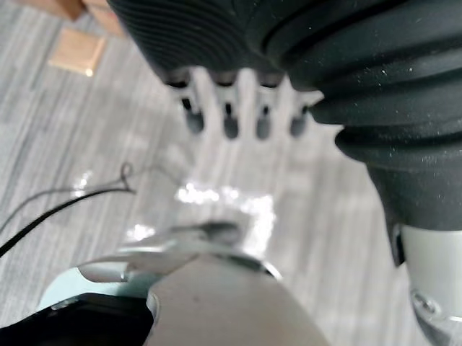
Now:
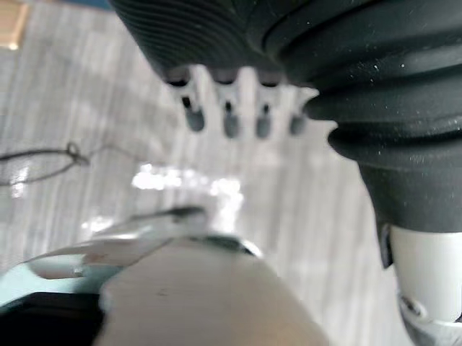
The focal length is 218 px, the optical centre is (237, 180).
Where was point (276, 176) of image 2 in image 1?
[310, 198]
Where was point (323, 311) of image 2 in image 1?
out of view
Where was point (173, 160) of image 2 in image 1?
[212, 177]
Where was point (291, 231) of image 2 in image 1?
[323, 255]
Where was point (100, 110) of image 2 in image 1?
[154, 130]
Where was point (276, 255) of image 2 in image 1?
[306, 279]
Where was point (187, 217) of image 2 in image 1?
[221, 232]
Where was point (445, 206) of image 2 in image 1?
on the gripper
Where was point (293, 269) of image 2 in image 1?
[324, 296]
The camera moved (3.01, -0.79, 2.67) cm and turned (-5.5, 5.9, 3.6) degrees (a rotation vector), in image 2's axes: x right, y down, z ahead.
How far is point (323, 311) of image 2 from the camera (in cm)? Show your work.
In image 1: out of view, so can't triangulate
Estimated depth ≈ 62.5 cm
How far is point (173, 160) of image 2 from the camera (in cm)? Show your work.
In image 1: (212, 177)
Lens distortion: small
With the camera's turn undone = (212, 177) rotated by (5.5, -5.9, -3.6) degrees = (188, 158)
Disparity in x = 188 − 173 = 15 px
Pixels from centre = 188 − 237 = -49 px
Depth = (focal length × move right − pixels from centre × move ahead) ÷ disparity = (218 × 3.01 − (-49) × 2.67) ÷ 15 = (656.18 − (-130.83)) ÷ 15 = 787.01 ÷ 15 = 52.5 cm
